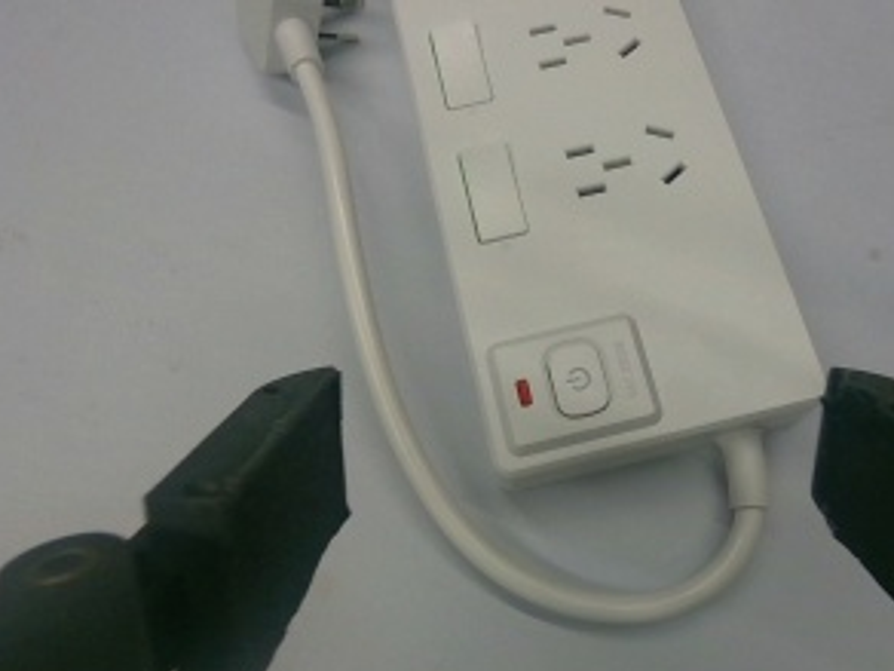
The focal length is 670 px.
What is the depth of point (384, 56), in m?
0.23
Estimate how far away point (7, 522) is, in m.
0.18
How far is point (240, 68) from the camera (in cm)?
22.7
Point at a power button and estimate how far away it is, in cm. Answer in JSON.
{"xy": [574, 381], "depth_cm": 16.2}
